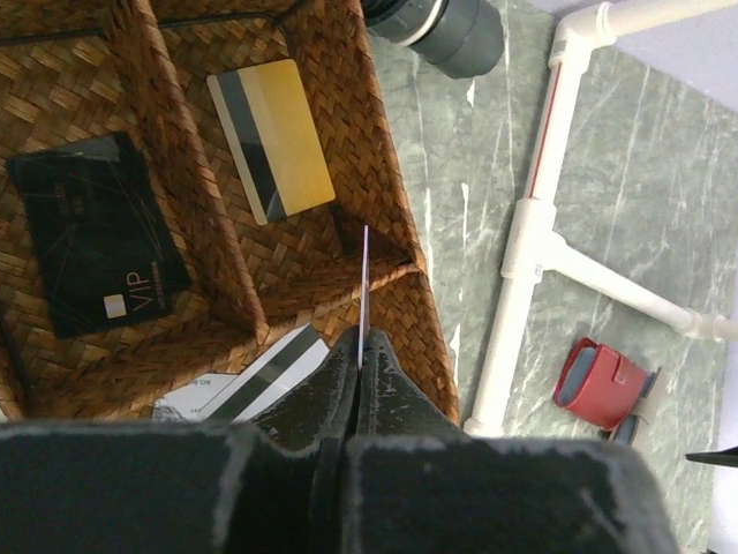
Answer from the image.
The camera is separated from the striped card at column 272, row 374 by 30.7 centimetres.
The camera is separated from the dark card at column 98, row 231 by 24.8 centimetres.
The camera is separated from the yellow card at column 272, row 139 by 29.2 centimetres.
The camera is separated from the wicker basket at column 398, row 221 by 26.9 centimetres.
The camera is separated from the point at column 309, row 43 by 27.6 centimetres.
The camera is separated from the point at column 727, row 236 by 70.6 centimetres.
